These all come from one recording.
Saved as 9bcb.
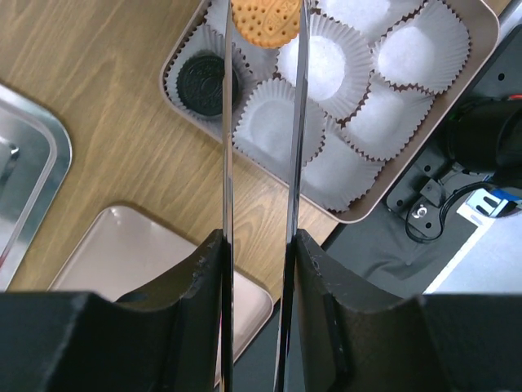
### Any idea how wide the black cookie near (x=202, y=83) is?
About 3.4 cm

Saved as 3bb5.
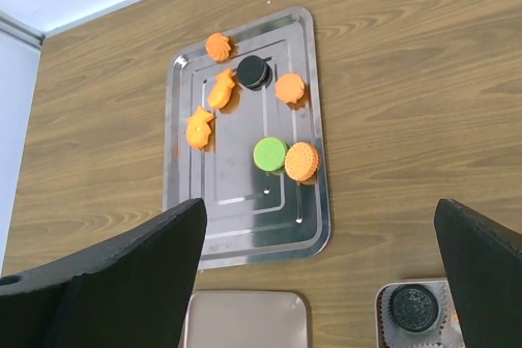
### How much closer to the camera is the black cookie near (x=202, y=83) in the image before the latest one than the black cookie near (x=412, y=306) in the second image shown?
16.4 cm

